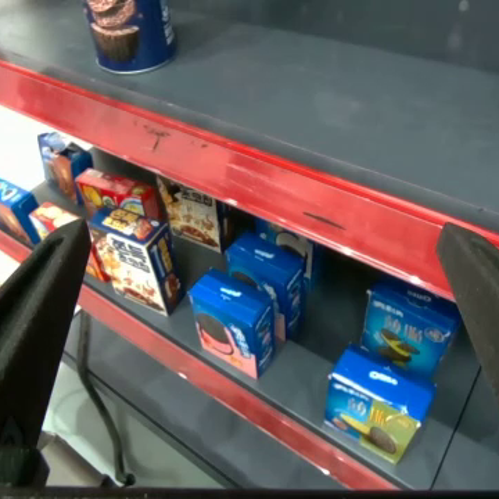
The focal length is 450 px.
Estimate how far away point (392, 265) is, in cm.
25.6
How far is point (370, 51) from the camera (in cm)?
35.3
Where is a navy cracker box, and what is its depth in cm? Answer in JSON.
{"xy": [380, 399], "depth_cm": 45.4}
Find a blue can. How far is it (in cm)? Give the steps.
Location: (133, 35)
Endpoints: (93, 36), (173, 36)
Size in pixels = 173 - 93 = 80 px
Actual size ~ 6.2 cm
Depth = focal length * actual size / size in pixels = 450 * 6.2 / 80 = 34.9 cm
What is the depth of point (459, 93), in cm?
30.2
